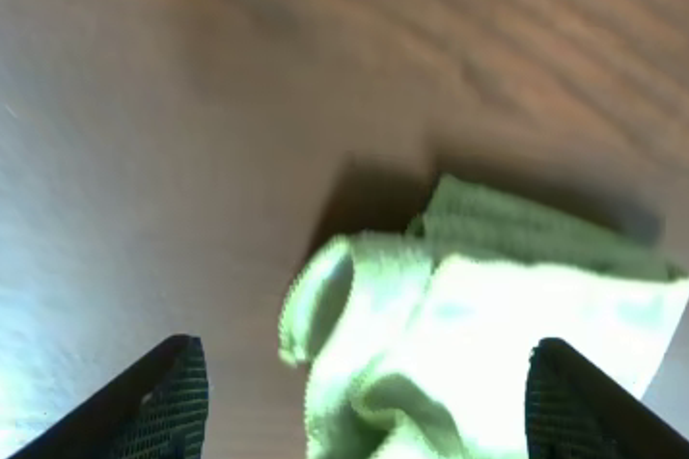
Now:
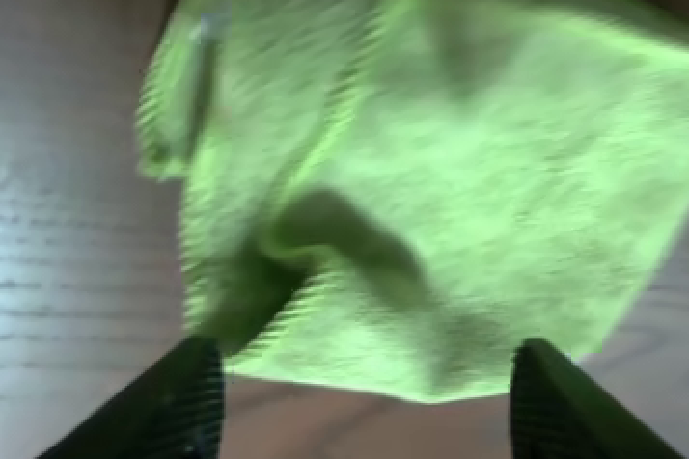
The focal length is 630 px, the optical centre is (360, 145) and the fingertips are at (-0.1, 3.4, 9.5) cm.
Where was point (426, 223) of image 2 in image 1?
[461, 395]
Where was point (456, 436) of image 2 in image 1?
out of view
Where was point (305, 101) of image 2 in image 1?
[391, 322]
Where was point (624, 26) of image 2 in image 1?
[588, 270]
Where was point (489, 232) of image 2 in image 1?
[502, 401]
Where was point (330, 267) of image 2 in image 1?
[400, 423]
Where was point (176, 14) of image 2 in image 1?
[310, 265]
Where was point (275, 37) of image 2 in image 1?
[378, 288]
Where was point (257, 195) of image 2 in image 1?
[354, 375]
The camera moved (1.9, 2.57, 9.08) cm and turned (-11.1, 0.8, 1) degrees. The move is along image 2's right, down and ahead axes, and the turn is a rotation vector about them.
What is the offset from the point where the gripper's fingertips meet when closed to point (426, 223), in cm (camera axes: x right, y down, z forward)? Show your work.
In image 1: (461, 395)
Lens distortion: small
Without the rotation = (461, 395) rotated by (11.1, -0.8, -1) degrees = (450, 260)
Parallax in y = 260 - 223 = 37 px
Pixels from centre = 260 - 145 = 115 px
Depth = (focal length * move down - pixels from centre * move ahead) / parallax = (630 * 2.57 - 115 * 9.08) / 37 = (1619.1 - 1044.2) / 37 = 574.9 / 37 = 15.5 cm
Right of the camera = (x - centre x) * depth / focal length = (426 - 360) * 15.5 / 630 = 1.6 cm
Down from the camera = (y - centre y) * depth / focal length = (223 - 145) * 15.5 / 630 = 1.9 cm
Offset = (right, down, depth) - fingertips = (1.6, 1.9, 15.5) - (-0.1, 3.4, 9.5) = (1.7, -1.5, 6.0) cm
Would closing now pinch that exact spot? no
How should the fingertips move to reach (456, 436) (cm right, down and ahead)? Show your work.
In image 1: out of view, so can't triangulate
Depth by eye ~ 27.1 cm
Right of the camera = (x - centre x) * depth / focal length = (456 - 360) * 27.1 / 630 = 4.1 cm
Down from the camera = (y - centre y) * depth / focal length = (436 - 145) * 27.1 / 630 = 12.5 cm
Offset = (right, down, depth) - fingertips = (4.1, 12.5, 27.1) - (-0.1, 3.4, 9.5) = (4.2, 9.1, 17.6) cm
Would closing now pinch that exact spot? no
